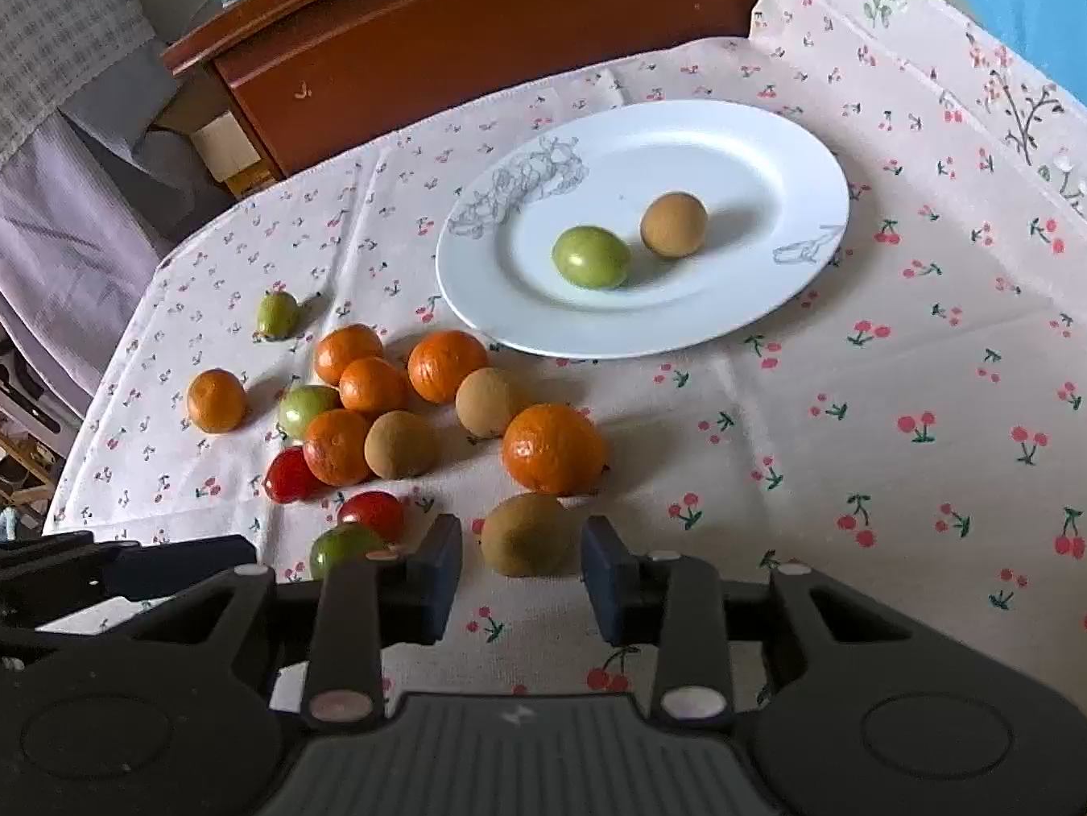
(1) how wide is the brownish-green fruit, more than 1.7 centimetres? Write 1 for yes and 0 for no.
Solution: 1
(2) For this image, determine the depth of the cherry-print cloth. (Unit: cm)
Solution: 15.7
(3) I want to know how far the white plate is from the camera. (Unit: cm)
Solution: 24.4
